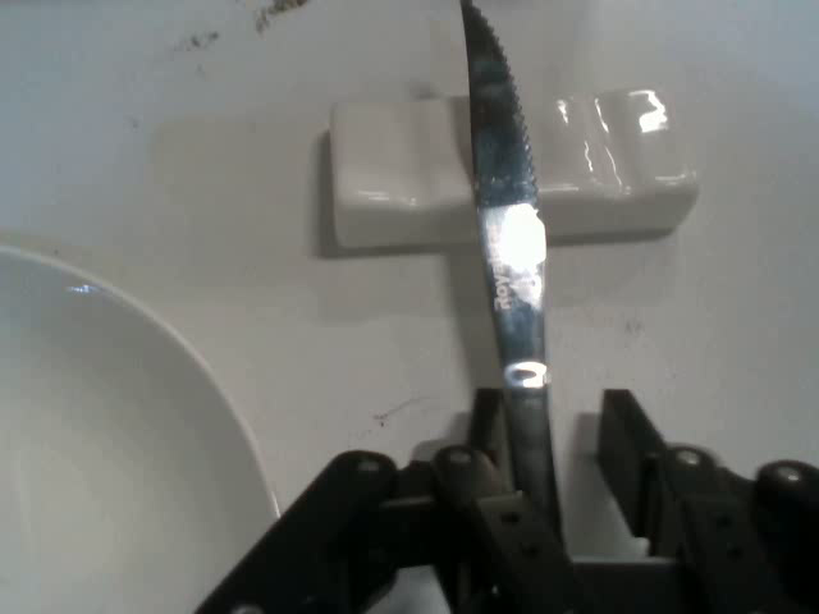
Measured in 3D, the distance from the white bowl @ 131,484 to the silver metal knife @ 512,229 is 12 cm.
